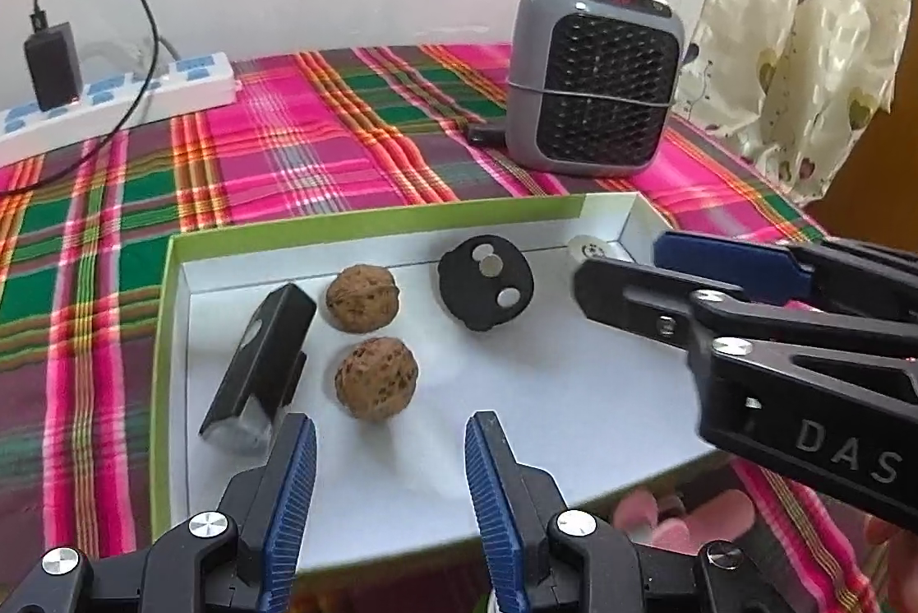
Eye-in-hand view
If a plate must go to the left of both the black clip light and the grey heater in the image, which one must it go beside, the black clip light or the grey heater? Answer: the black clip light
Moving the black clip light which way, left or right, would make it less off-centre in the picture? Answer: right
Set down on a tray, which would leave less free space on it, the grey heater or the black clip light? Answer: the grey heater
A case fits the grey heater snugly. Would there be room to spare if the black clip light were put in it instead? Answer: yes
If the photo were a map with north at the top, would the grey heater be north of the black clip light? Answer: yes
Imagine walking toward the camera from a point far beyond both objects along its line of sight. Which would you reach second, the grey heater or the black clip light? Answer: the black clip light
